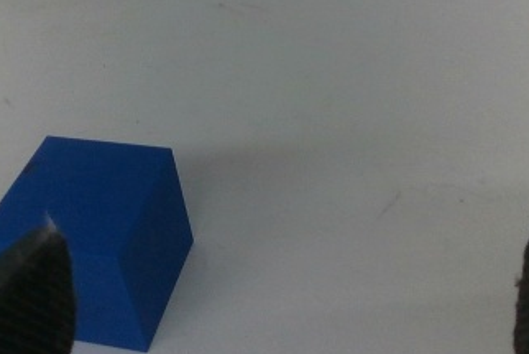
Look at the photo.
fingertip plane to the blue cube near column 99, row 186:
11.7 cm
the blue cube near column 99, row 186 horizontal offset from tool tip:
Left 5.8 cm
